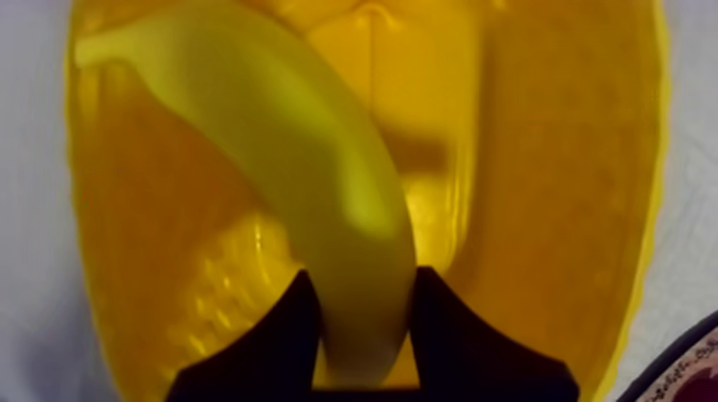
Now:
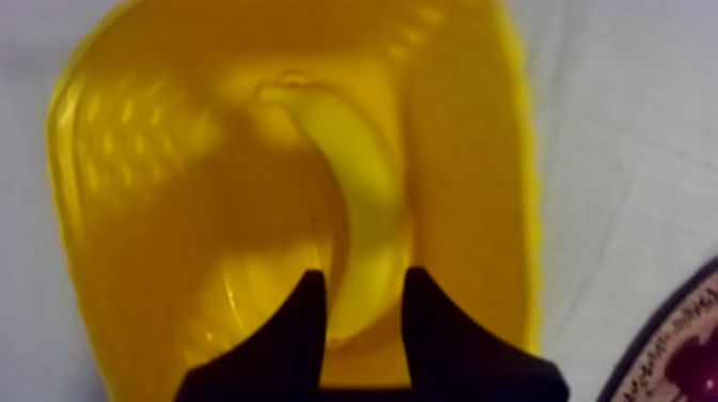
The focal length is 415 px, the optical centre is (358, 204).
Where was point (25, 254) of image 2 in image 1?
[25, 159]
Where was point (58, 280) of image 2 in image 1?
[58, 192]
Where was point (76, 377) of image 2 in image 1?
[63, 302]
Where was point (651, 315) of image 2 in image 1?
[675, 337]
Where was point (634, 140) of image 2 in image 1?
[703, 158]
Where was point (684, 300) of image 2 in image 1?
[709, 330]
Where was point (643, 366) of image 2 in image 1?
[657, 386]
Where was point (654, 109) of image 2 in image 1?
out of view
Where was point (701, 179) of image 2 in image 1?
out of view
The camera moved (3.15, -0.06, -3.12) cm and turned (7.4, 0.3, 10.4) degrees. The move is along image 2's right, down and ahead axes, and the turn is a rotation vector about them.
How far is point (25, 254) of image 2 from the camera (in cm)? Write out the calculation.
Same point in image 1: (25, 159)
Lens distortion: too large to triangulate
Depth ≈ 26.1 cm
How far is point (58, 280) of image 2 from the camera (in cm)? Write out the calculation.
Same point in image 1: (58, 192)
Lens distortion: too large to triangulate
Depth ≈ 26.2 cm
